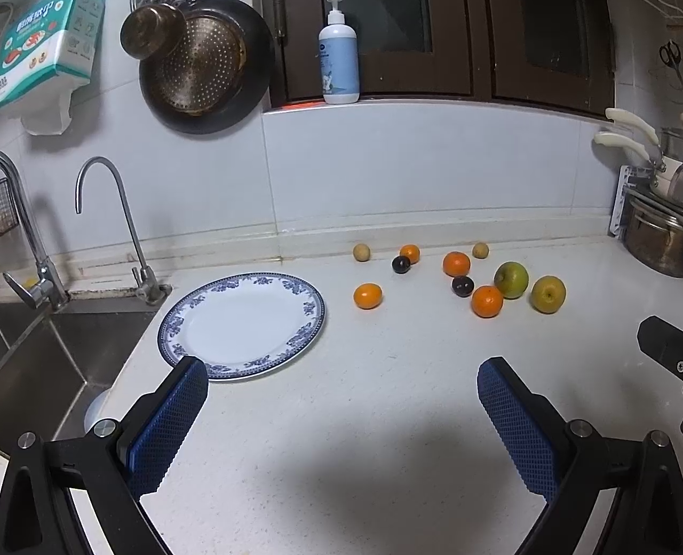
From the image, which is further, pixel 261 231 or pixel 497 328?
pixel 261 231

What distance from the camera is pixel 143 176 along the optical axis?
483 mm

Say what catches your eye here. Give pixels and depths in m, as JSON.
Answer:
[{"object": "plate", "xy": [197, 325], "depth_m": 0.399}]

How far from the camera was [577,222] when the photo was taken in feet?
1.785

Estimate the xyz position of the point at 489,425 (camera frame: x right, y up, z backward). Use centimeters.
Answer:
(13.0, -13.2, -24.8)

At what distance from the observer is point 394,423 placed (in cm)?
26.6

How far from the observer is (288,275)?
1.571 feet

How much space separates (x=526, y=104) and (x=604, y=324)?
1.421ft

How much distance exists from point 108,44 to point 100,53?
23 millimetres

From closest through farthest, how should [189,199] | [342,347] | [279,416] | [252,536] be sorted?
1. [252,536]
2. [279,416]
3. [342,347]
4. [189,199]

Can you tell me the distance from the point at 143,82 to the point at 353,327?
0.482 meters

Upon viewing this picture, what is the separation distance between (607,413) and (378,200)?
1.483ft

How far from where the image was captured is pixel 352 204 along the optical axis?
0.533 m

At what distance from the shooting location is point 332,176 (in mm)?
507

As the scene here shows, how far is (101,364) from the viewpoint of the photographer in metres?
0.528

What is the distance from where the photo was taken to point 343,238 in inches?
21.50

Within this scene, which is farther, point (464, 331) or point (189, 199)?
point (189, 199)

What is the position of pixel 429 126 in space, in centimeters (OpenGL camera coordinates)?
(14.0, 23.8, -46.9)
